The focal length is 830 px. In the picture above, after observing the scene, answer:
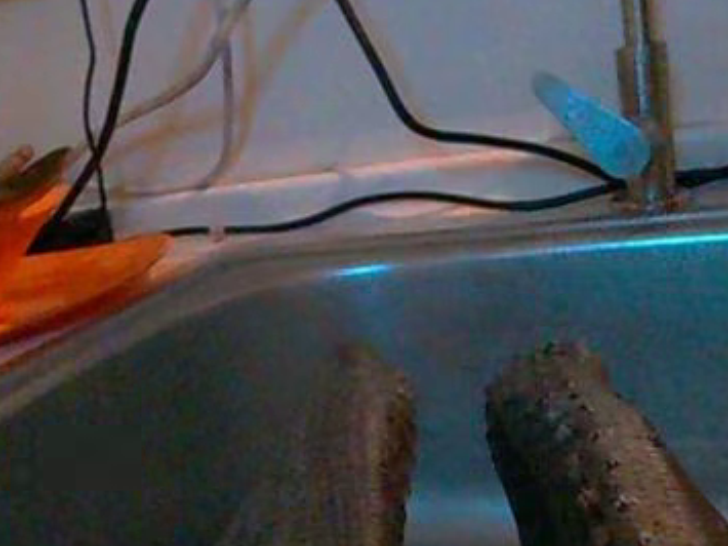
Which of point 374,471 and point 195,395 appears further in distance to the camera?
point 195,395

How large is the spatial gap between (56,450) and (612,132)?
304 millimetres

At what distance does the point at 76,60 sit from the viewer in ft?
1.98

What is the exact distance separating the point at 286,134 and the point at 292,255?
0.11 meters

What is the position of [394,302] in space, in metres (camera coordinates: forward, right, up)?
(0.463, 0.018, -0.017)

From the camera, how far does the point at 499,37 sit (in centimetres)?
49.4

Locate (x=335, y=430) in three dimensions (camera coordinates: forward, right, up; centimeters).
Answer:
(7.8, -0.3, -1.5)

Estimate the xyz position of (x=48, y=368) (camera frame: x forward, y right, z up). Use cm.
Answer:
(38.4, -14.7, -4.4)

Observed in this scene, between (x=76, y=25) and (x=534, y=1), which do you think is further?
(x=76, y=25)

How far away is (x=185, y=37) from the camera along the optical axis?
56.6 cm

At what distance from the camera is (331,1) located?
527 millimetres

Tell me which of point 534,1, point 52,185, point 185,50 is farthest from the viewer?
point 185,50

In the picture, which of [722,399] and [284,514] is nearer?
[284,514]

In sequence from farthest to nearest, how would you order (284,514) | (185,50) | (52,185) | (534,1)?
(185,50)
(534,1)
(52,185)
(284,514)

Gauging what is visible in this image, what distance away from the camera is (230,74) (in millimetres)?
568

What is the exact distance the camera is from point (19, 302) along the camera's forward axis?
18.17 inches

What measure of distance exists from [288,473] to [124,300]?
1.362 feet

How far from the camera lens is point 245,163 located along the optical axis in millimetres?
593

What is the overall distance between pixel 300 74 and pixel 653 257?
0.27 m

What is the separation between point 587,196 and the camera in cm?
48.7

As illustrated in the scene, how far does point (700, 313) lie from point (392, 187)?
22.0 centimetres

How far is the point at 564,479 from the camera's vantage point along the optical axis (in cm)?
7.3

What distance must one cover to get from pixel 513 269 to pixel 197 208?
0.27m
